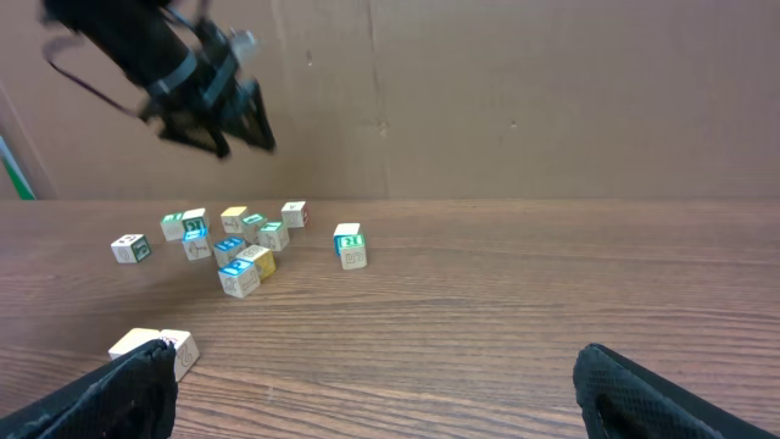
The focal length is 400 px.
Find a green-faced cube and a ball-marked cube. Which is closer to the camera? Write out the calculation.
Green-faced cube: at (131, 248), depth ~ 52.8 cm
Ball-marked cube: at (239, 276), depth ~ 43.0 cm
Depths: 43.0 < 52.8
Answer: ball-marked cube
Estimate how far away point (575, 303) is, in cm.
38.1
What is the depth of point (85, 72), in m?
0.707
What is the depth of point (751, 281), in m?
0.385
